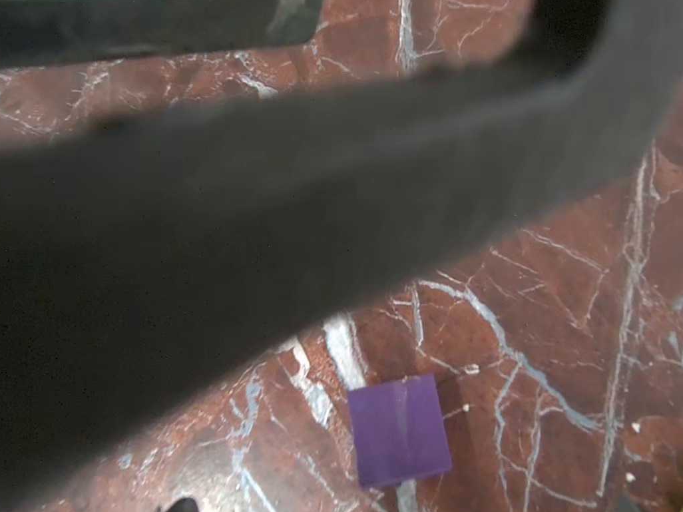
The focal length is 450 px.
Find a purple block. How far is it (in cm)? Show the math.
Location: (397, 417)
Endpoints: (355, 440), (442, 422)
Span in the image = √((442 - 355)² + (440 - 422)²) = 89 px
Physical span ≈ 2.9 cm
Distance = focal length × physical span / span in the image = 450 × 2.9 / 89 = 14.7 cm
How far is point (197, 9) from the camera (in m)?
0.088
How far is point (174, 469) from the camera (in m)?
0.163
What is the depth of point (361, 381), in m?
0.167
